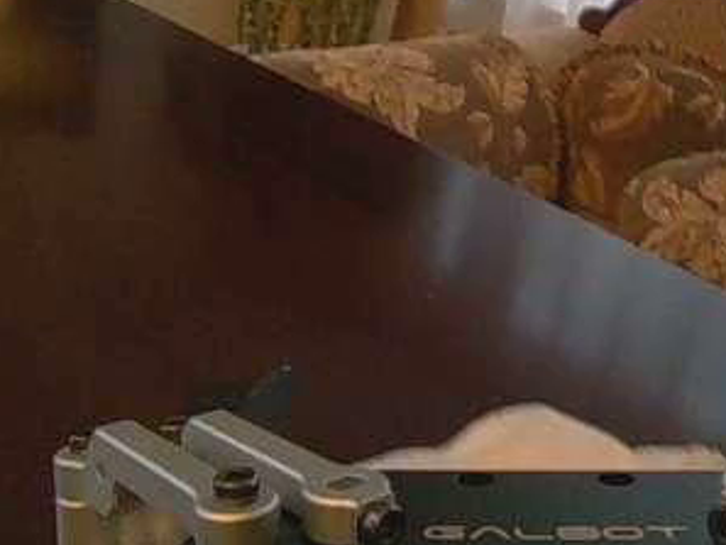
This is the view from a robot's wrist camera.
farthest of point x=673, y=62 and point x=81, y=59:
Point x=673, y=62
depth of point x=627, y=208:
1.23 m
point x=702, y=79 depth from viewpoint:
1.33 m
point x=551, y=74 distance to camera:
1.46 m
point x=470, y=116 depth value:
1.32 m
point x=607, y=67 depth (from camera):
1.40 m
